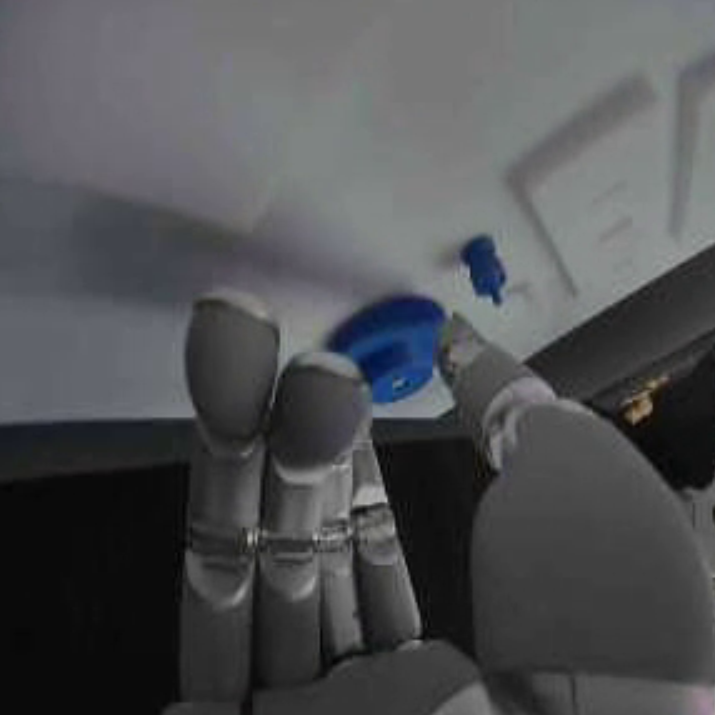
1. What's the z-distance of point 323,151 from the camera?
Looks like 8.0 cm.
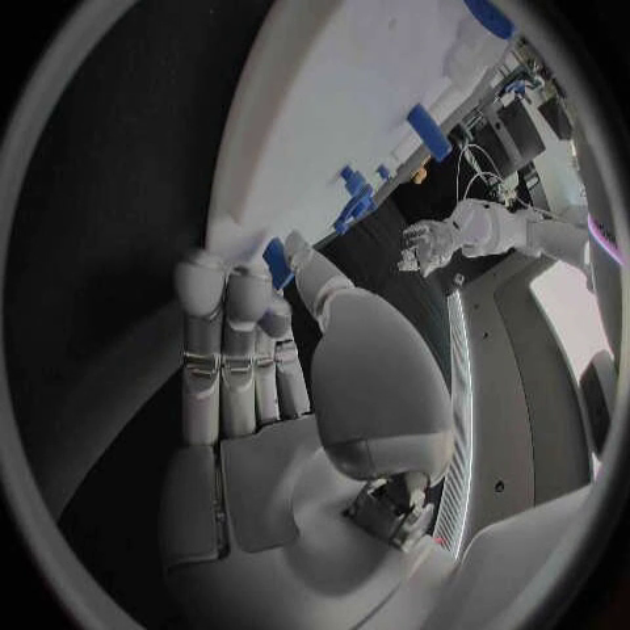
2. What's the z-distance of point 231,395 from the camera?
Looks like 8.1 cm.
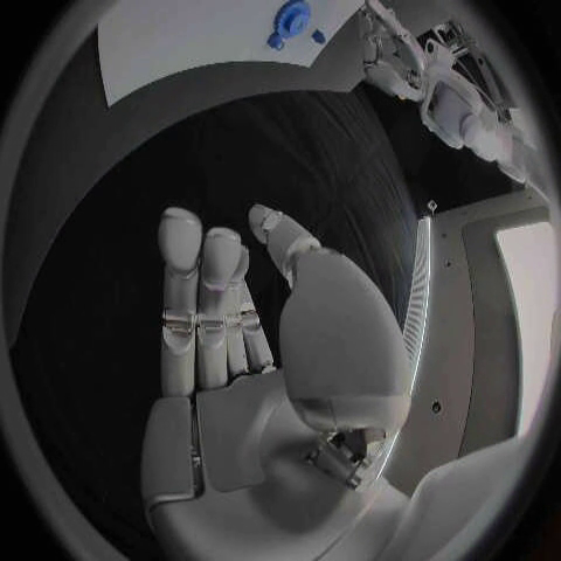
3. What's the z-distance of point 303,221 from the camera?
Looks like 75.0 cm.
